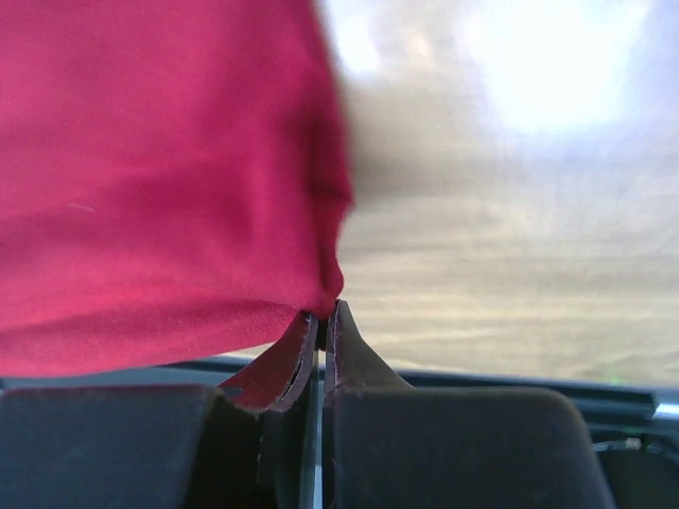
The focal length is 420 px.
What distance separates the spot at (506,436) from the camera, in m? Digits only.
0.031
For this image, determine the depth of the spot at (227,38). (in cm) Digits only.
14.4
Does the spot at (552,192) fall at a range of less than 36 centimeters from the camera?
Yep
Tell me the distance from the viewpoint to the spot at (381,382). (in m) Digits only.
0.079
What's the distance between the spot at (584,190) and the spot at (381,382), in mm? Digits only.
133
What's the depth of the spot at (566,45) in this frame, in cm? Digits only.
13.4
